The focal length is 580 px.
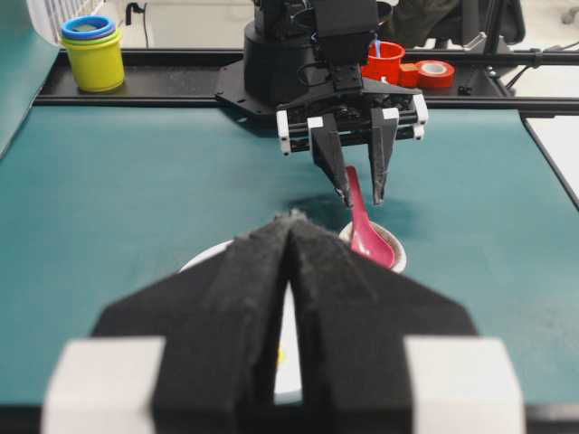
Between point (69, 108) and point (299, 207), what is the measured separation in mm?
350

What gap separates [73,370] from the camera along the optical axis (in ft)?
0.203

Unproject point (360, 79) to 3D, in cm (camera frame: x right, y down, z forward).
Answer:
(7.4, -12.2, 52.6)

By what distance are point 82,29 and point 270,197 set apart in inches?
14.67

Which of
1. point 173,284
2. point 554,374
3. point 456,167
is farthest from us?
point 456,167

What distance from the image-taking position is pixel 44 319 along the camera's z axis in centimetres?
47.0

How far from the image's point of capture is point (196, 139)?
691 millimetres

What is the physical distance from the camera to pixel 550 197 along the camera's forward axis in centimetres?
60.5

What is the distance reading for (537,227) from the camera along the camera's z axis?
0.567 m

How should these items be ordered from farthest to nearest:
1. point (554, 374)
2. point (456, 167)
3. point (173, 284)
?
1. point (456, 167)
2. point (554, 374)
3. point (173, 284)

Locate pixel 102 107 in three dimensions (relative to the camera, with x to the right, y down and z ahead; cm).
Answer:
(-22.9, -13.7, 74.4)

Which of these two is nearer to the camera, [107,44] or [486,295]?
[486,295]

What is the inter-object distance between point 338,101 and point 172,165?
0.694 ft

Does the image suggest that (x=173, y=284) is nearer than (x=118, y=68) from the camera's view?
Yes

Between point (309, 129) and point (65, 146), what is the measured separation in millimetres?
311

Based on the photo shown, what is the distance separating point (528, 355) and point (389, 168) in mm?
266

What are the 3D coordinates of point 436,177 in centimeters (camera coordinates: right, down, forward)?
(17.3, -3.9, 63.3)

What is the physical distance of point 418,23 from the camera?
5.371 ft

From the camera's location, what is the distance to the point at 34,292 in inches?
19.33

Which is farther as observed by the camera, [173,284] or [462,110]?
[462,110]

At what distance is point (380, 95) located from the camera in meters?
0.528

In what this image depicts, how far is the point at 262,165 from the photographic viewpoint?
651mm

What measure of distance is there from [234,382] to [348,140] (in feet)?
1.602
